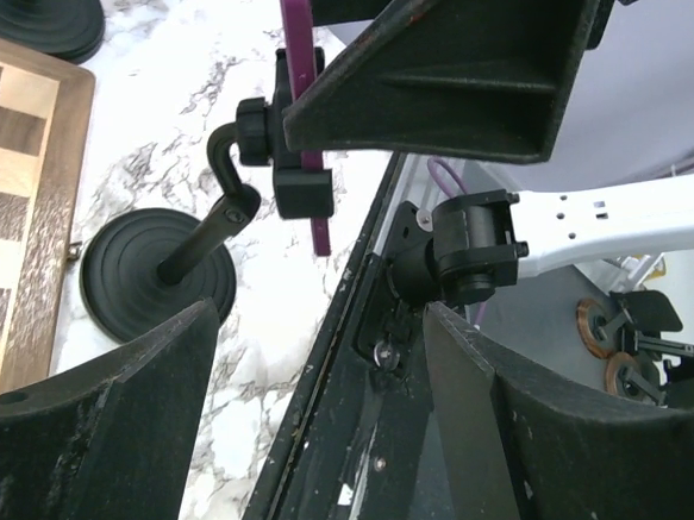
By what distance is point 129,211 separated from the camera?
1.165 ft

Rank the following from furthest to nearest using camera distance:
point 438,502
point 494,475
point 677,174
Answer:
1. point 677,174
2. point 438,502
3. point 494,475

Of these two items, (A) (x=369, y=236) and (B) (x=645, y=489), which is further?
(A) (x=369, y=236)

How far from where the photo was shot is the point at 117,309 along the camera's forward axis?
1.032 feet

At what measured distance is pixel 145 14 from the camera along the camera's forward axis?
421mm

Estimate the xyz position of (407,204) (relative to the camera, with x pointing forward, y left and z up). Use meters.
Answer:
(0.545, -0.071, 0.065)

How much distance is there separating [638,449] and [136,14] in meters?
0.49

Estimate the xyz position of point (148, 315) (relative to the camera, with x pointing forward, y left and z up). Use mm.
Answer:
(327, 141, -40)

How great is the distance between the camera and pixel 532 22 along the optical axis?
120 mm

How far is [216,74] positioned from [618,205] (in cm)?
37.6

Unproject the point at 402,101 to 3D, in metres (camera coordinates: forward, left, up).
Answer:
(0.136, -0.016, 0.046)

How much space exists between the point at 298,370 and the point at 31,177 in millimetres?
244

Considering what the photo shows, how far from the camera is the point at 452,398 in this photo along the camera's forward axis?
11.4cm

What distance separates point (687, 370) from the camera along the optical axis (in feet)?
2.27

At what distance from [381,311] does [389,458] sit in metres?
0.14

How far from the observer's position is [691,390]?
63.8 centimetres

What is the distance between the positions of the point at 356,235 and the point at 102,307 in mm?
258

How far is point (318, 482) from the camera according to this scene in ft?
1.25

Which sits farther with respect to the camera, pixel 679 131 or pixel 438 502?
pixel 679 131

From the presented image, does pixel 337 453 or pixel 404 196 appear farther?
pixel 404 196

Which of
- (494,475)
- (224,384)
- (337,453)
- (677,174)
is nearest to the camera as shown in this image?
(494,475)

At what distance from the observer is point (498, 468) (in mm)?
83

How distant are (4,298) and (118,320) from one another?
0.219 ft
